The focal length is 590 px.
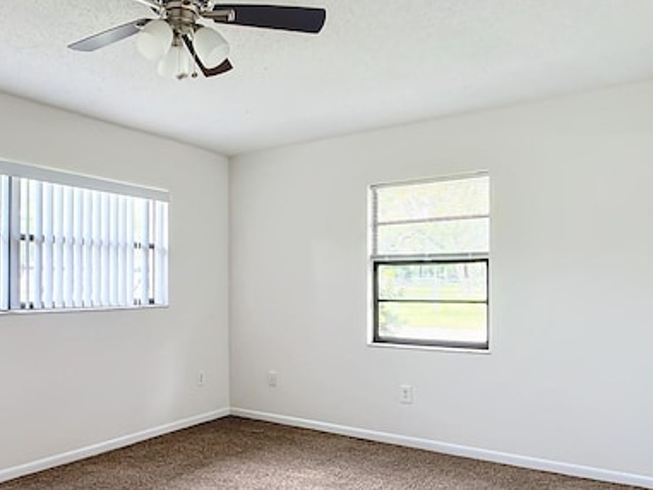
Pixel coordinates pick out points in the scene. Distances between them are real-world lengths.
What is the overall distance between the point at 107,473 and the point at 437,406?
7.97 feet

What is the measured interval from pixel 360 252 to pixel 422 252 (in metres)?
0.49

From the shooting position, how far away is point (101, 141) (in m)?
4.27

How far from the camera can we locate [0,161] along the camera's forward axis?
11.6 ft

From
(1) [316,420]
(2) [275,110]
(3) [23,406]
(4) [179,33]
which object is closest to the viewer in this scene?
(4) [179,33]

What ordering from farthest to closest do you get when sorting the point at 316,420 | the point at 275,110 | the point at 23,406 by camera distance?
the point at 316,420 > the point at 275,110 > the point at 23,406

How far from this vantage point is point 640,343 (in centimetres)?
386

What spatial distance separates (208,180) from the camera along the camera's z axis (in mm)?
5320

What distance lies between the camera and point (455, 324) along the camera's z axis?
4.55 m

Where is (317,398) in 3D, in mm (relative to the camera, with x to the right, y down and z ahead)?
(-82, 1317, 4967)

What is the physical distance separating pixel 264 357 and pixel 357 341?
3.11 ft

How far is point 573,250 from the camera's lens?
4.08 metres

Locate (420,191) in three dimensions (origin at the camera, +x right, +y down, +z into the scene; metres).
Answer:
(0.70, -0.40, 4.75)

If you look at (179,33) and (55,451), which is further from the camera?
(55,451)

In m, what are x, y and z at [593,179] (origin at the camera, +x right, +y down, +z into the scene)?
(1.66, -0.40, 4.05)

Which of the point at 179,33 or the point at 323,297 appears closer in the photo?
the point at 179,33

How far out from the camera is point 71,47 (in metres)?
2.49

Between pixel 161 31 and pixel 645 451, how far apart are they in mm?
3641

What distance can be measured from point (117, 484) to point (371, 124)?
3.17 meters

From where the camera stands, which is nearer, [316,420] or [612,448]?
[612,448]

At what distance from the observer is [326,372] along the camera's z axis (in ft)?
16.2

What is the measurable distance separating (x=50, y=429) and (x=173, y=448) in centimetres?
95

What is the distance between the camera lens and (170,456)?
4.03 meters
